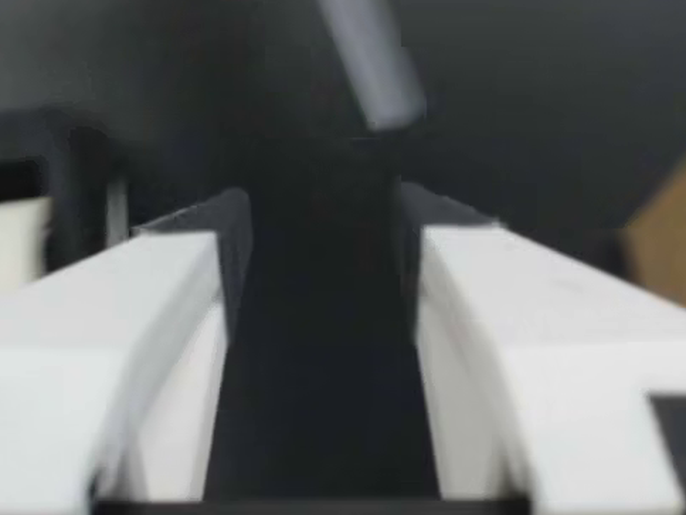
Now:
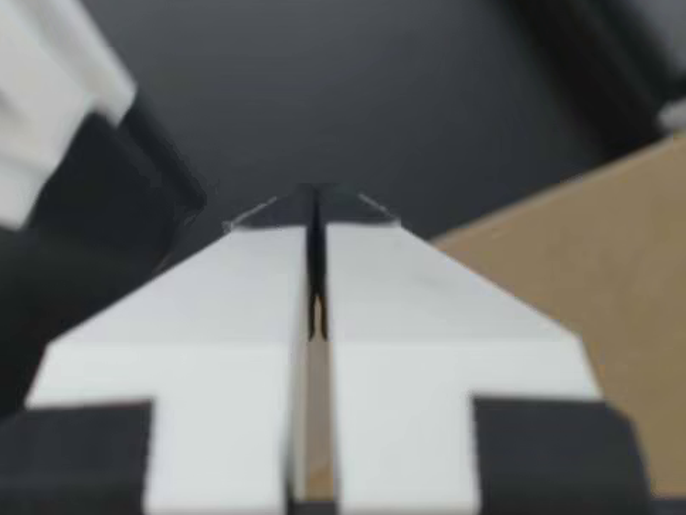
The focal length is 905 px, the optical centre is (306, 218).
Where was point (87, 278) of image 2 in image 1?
[556, 80]
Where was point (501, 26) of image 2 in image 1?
out of view
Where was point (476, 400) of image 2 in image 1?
on the gripper
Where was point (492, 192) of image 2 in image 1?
out of view
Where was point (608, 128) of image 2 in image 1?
out of view
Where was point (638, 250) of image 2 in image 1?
out of view
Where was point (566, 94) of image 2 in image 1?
out of view
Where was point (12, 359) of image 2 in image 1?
[493, 127]
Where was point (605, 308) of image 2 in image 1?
out of view
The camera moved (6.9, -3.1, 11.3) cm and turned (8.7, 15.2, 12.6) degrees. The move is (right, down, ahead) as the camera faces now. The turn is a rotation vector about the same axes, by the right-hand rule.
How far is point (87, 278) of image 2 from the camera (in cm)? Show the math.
Same point in image 1: (556, 80)
Lens distortion: small
Without the rotation = (556, 80) rotated by (-8.7, -15.2, -12.6) degrees = (290, 197)
Parallax in x = 290 − 87 = 203 px
Pixels from centre = 290 − 306 = -16 px
Depth = (focal length × move right − pixels from centre × move ahead) ÷ parallax = (905 × 6.9 − (-16) × 11.3) ÷ 203 = (6244.5 − (-180.8)) ÷ 203 = 6425.3 ÷ 203 = 31.7 cm
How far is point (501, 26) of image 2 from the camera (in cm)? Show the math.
Same point in image 1: out of view, so can't triangulate
Depth ≈ 37.4 cm
